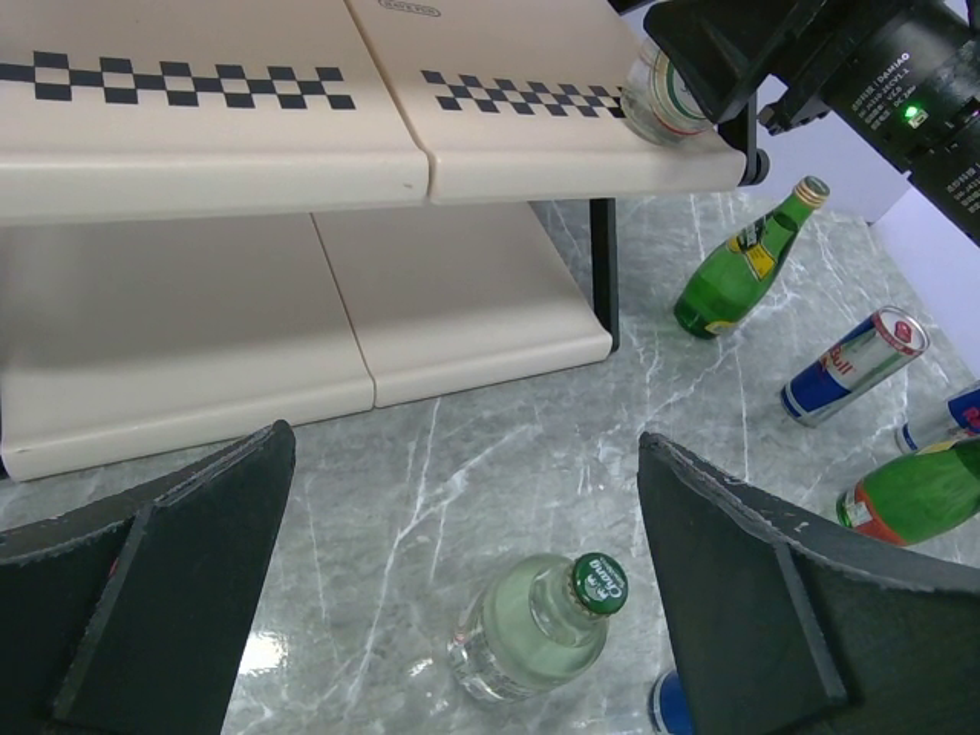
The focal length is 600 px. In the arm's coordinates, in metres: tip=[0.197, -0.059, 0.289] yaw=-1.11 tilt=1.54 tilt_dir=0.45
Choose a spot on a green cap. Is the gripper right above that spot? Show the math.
Green cap: at (601, 585)
Going straight down, the gripper lands at: (330, 667)
Error right in the picture ~ 0.095 m
Error up in the picture ~ 0.010 m
Picture right, in the arm's axes = (cos(yaw), sin(yaw)) = (cos(-1.11), sin(-1.11)) = (0.445, -0.896)
Picture up, in the arm's axes = (-sin(yaw), cos(yaw)) = (0.896, 0.445)
Move = error right * picture right + error up * picture up = 0.095 * (0.445, -0.896) + 0.010 * (0.896, 0.445) = (0.051, -0.081) m
New position = tip + move = (0.197, -0.059) + (0.051, -0.081) = (0.248, -0.140) m
Distance to move = sqrt(0.051**2 + (-0.081)**2) = 0.096 m
Lined up (within 0.02 m)? 0.096 >= 0.02, so no
